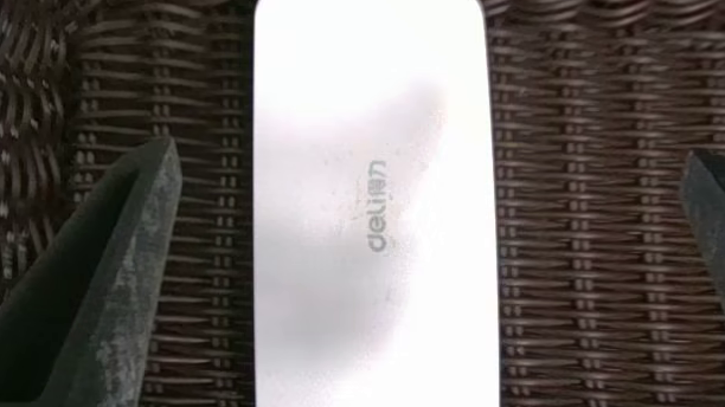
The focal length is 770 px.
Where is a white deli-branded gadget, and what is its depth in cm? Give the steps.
Position in the image: (374, 239)
Opposite edges: (254, 222), (494, 220)
Size in pixels = √((494 - 254)² + (222 - 220)²) = 240 px
Physical size ≈ 6.2 cm
Distance from the camera = focal length · physical size / size in pixels = 770 · 6.2 / 240 = 19.9 cm
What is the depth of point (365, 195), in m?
0.20
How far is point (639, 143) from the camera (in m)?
0.23
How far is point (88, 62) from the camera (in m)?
0.23
